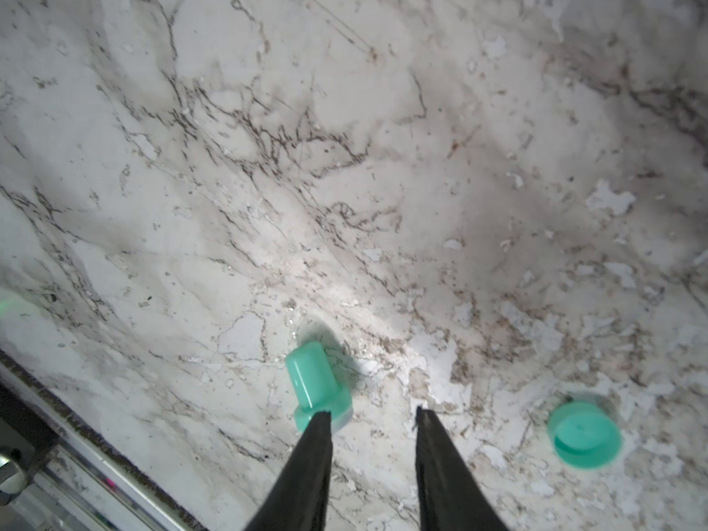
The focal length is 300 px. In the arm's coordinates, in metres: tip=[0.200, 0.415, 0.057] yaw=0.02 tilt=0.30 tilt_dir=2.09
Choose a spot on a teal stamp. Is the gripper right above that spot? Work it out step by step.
Teal stamp: at (316, 388)
Going straight down, the gripper lands at: (382, 352)
Error right in the picture ≈ -0.026 m
Error up in the picture ≈ -0.009 m
Picture right, in the arm's axes = (cos(yaw), sin(yaw)) = (cos(0.02), sin(0.02)) = (1.000, 0.020)
Picture up, in the arm's axes = (-sin(yaw), cos(yaw)) = (-0.020, 1.000)
Move = error right × picture right + error up × picture up = -0.026 × (1.000, 0.020) + (-0.009) × (-0.020, 1.000) = (-0.026, -0.010) m
New position = tip + move = (0.200, 0.415) + (-0.026, -0.010) = (0.174, 0.405) m
Distance to move = √((-0.026)² + (-0.010)²) = 0.028 m
Lined up (within 0.02 m)? 0.028 ≥ 0.02, so no
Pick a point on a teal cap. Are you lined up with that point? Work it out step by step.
Teal cap: at (583, 434)
Going straight down, the gripper lands at: (382, 352)
Error right in the picture ≈ 0.088 m
Error up in the picture ≈ -0.026 m
Picture right, in the arm's axes = (cos(yaw), sin(yaw)) = (cos(0.02), sin(0.02)) = (1.000, 0.020)
Picture up, in the arm's axes = (-sin(yaw), cos(yaw)) = (-0.020, 1.000)
Move = error right × picture right + error up × picture up = 0.088 × (1.000, 0.020) + (-0.026) × (-0.020, 1.000) = (0.089, -0.024) m
New position = tip + move = (0.200, 0.415) + (0.089, -0.024) = (0.289, 0.391) m
Distance to move = √(0.089² + (-0.024)²) = 0.092 m
Lined up (within 0.02 m)? 0.092 ≥ 0.02, so no
